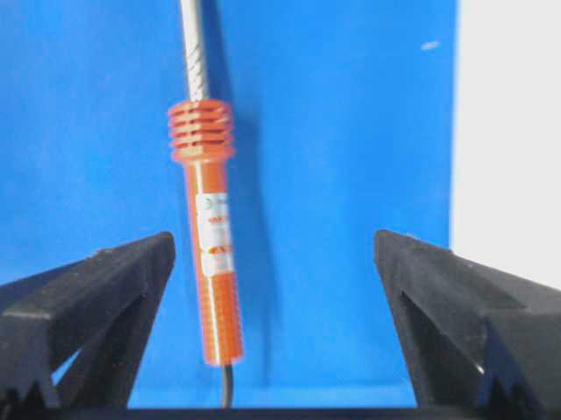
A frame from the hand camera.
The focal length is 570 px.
Find the distance between the spot at [479, 80] and the camera. [centimeters] A rough figure will do. Answer in JSON.
Answer: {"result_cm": 25}
What's the distance from my viewpoint to the spot at [487, 61]? [centimeters] A rough figure will do. Answer in JSON.
Answer: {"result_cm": 25}
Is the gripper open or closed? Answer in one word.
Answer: Open
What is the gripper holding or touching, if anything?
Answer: Nothing
Please report the distance between the lens and the soldering iron near [211, 254]. [centimeters] A rough figure will do. Answer in JSON.
Answer: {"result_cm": 23}
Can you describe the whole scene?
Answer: A tool with an orange handle, a metal shaft and a dark cord, which looks like a soldering iron, lies on a shiny blue surface. Two black gripper fingers reach in from the lower left and lower right. A plain white area runs down the right side of the view.
